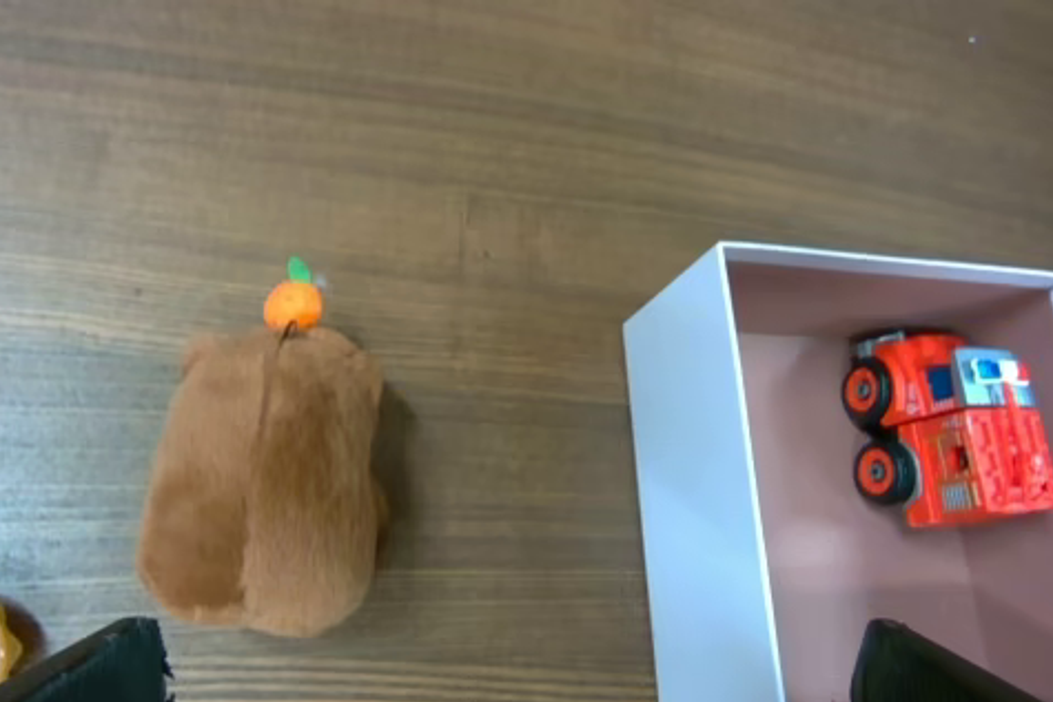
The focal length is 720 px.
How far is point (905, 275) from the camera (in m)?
0.315
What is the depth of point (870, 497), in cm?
36.3
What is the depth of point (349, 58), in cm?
36.1
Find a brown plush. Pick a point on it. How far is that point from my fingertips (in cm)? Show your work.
Where the fingertips would meet: pixel (506, 654), depth ~ 9.5 cm
Brown plush: pixel (262, 510), depth ~ 21.2 cm
Ahead = object depth - fingertip depth = 21.2 - 9.5 = 11.7 cm
Right of the fingertips ~ -7.3 cm
Down from the fingertips ~ -0.1 cm
Straight-line distance = sqrt(ahead**2 + right**2 + down**2) = sqrt(11.7**2 + (-7.3)**2 + (-0.1)**2) = 13.8 cm
